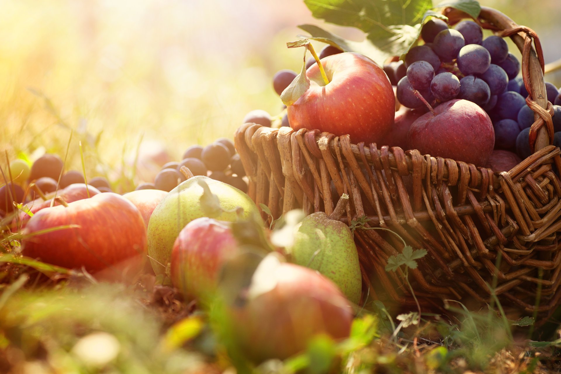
How far does the surface at column 539, row 225 sit from the green grape leaf at pixel column 297, row 83 in mm? Spell it out. Answer: one hundred sixty-six millimetres
Depth reading at the green pear at pixel column 191, row 210 in mm? Spell it out. Answer: two hundred seventy millimetres
Are the camera and the apple stem at pixel column 318, row 62 separated by more than 200 millimetres? Answer: yep
